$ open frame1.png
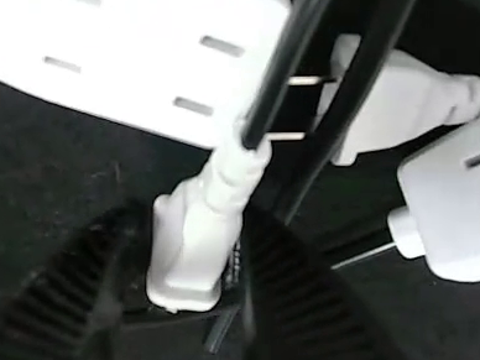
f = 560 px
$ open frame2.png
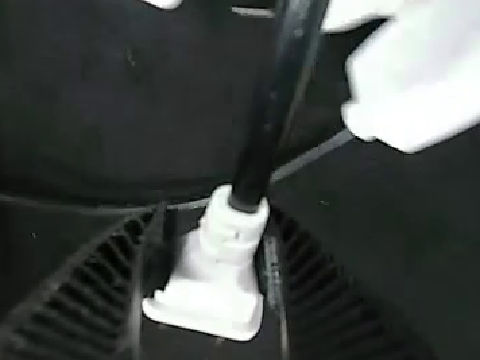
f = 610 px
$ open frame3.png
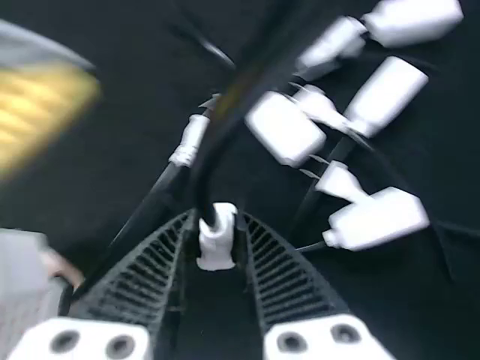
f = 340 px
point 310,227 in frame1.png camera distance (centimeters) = 14.4
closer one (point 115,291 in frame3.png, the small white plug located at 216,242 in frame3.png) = point 115,291 in frame3.png
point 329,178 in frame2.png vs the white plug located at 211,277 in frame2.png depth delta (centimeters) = 7.5
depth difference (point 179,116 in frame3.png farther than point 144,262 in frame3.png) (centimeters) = 16.8
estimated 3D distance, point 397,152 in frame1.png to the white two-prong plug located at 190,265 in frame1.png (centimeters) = 5.3
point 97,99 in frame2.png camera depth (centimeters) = 18.3
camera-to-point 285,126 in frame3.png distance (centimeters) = 23.5
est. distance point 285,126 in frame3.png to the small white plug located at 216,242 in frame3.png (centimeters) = 13.4
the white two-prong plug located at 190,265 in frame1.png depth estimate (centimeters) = 11.8
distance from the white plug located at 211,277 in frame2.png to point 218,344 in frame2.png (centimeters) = 13.3
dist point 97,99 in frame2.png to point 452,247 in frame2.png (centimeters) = 13.1
